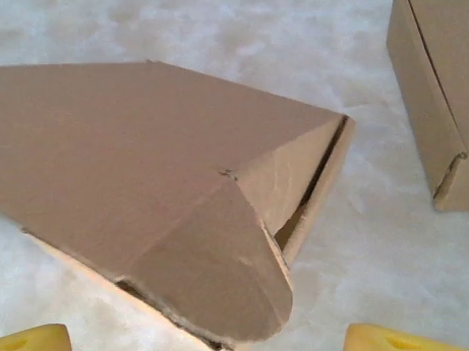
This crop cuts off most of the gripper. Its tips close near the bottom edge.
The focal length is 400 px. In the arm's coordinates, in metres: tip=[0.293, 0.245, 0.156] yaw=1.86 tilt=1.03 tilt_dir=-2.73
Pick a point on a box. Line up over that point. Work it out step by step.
Box: pixel (460, 37)
Where the gripper would land: (208, 344)
Offset right in the picture ≈ 0.149 m
Offset up in the picture ≈ 0.201 m
Picture right, in the arm's axes = (cos(yaw), sin(yaw)) = (cos(1.86), sin(1.86)) = (-0.285, 0.958)
Picture up, in the arm's axes = (-sin(yaw), cos(yaw)) = (-0.958, -0.285)
Move = offset right × picture right + offset up × picture up = 0.149 × (-0.285, 0.958) + 0.201 × (-0.958, -0.285) = (-0.235, 0.085) m
Target = tip + move = (0.293, 0.245) + (-0.235, 0.085) = (0.058, 0.330) m
Length of the move = √((-0.235)² + 0.085²) = 0.250 m
Lined up to begin with (within 0.02 m)? 0.250 ≥ 0.02, so no
